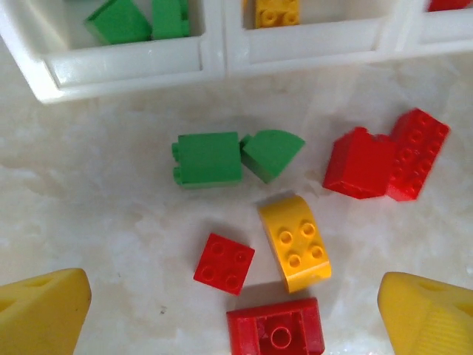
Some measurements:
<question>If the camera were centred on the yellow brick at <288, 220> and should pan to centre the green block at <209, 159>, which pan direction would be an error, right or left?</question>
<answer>right</answer>
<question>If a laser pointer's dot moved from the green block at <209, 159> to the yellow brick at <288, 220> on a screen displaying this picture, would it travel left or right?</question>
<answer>right</answer>
